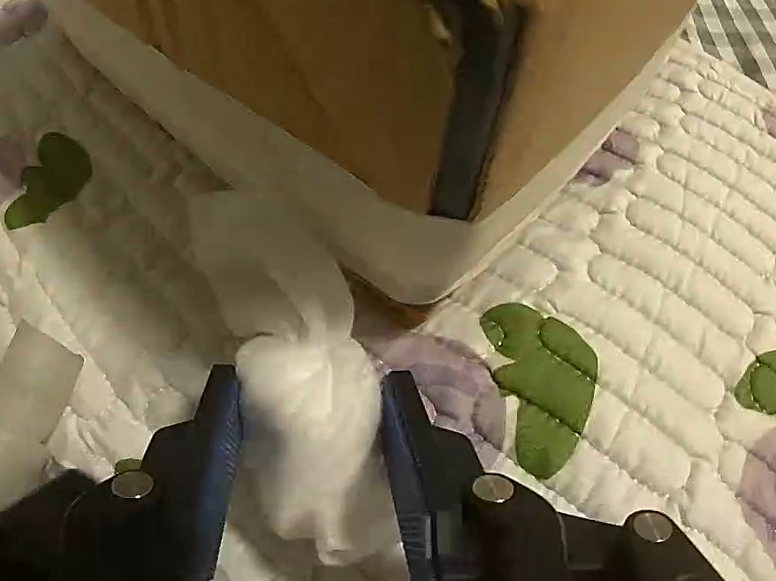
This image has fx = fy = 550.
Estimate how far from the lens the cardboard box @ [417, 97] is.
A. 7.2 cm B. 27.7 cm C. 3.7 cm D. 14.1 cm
A
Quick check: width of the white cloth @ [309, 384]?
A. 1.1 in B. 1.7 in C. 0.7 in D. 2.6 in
A
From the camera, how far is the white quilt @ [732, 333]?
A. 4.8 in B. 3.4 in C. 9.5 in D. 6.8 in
A
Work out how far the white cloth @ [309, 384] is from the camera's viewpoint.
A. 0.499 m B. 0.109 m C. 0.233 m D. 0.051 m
B
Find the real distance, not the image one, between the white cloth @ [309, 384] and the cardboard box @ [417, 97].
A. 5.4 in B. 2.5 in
B
